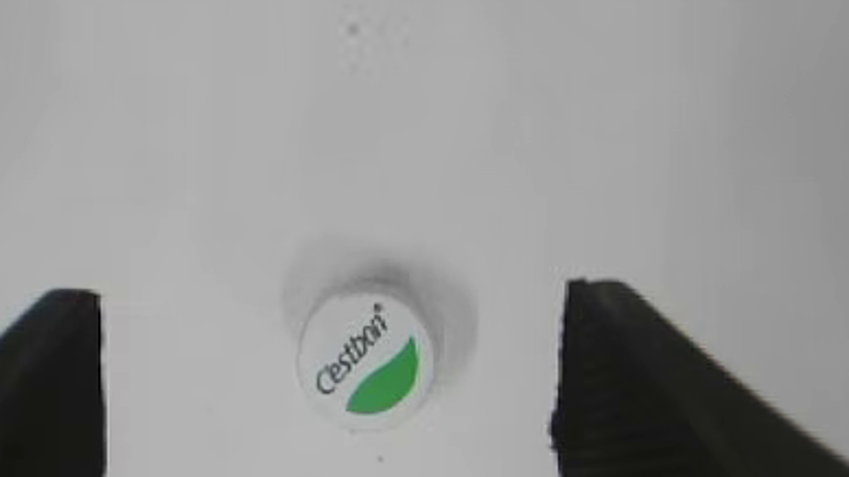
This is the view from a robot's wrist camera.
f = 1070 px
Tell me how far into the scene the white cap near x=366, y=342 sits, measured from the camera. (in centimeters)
23.0 cm
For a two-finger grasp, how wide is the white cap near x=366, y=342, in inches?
1.2 in
